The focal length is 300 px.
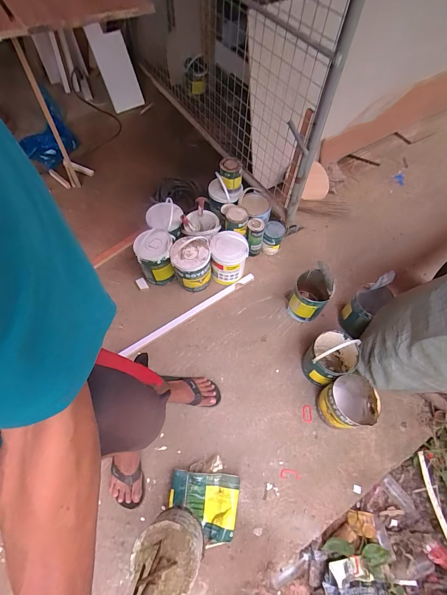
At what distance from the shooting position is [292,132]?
1.16 metres

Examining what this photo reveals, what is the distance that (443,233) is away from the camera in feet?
5.25

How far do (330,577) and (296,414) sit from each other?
1.760 ft

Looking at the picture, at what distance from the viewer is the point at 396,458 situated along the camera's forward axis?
1100 millimetres

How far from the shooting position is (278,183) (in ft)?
4.87

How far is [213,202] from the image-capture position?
1509 millimetres

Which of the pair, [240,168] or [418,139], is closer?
[240,168]

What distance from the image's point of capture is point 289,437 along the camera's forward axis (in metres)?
1.13

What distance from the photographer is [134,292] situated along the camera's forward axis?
1.42 meters

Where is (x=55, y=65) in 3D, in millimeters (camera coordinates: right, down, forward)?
(-1105, -1531, 1960)

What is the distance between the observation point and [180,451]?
3.615 ft

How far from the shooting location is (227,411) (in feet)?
3.86

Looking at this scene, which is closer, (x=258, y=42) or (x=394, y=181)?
(x=258, y=42)

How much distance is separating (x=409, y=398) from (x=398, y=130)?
1516 millimetres

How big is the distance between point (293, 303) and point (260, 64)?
0.96 metres

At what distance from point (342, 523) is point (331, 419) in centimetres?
40.4

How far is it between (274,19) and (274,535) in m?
1.73

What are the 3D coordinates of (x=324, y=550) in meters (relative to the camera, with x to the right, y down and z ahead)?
(0.362, 0.911, 1.069)

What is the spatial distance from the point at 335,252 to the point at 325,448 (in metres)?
0.93

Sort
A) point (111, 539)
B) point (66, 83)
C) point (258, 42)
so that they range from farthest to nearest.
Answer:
point (66, 83) > point (258, 42) > point (111, 539)

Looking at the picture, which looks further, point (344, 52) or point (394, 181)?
point (394, 181)

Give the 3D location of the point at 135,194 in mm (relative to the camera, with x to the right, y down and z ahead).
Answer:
(-565, -659, 1906)

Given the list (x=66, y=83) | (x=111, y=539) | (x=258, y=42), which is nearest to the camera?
(x=111, y=539)
